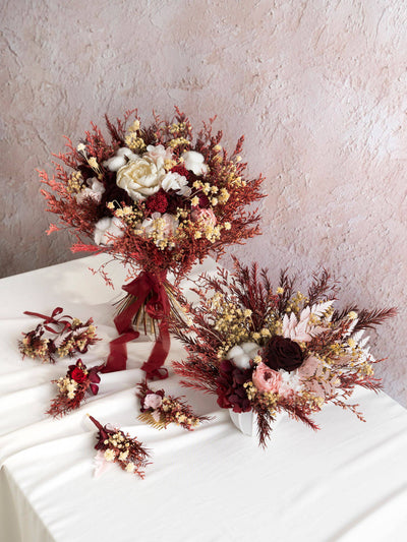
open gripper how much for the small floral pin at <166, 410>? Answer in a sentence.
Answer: I'd estimate 4.7 centimetres.
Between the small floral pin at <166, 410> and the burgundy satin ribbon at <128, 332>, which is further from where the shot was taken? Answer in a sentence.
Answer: It's the burgundy satin ribbon.
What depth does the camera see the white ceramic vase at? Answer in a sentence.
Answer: The white ceramic vase sits about 108.0 centimetres away.
